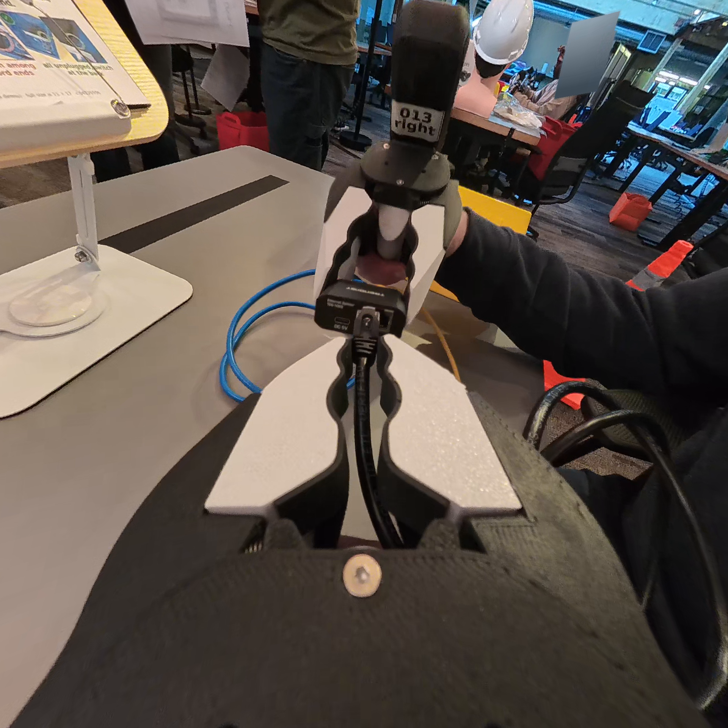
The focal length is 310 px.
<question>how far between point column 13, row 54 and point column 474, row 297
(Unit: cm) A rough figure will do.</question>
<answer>43 centimetres.</answer>
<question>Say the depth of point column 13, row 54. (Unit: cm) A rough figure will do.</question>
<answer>22 centimetres.</answer>
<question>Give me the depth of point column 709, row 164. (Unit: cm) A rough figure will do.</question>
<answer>283 centimetres.</answer>
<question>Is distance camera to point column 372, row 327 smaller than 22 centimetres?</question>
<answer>Yes.</answer>
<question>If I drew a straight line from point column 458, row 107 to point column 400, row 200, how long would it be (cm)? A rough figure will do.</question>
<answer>164 centimetres.</answer>
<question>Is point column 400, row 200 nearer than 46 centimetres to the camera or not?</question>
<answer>Yes.</answer>
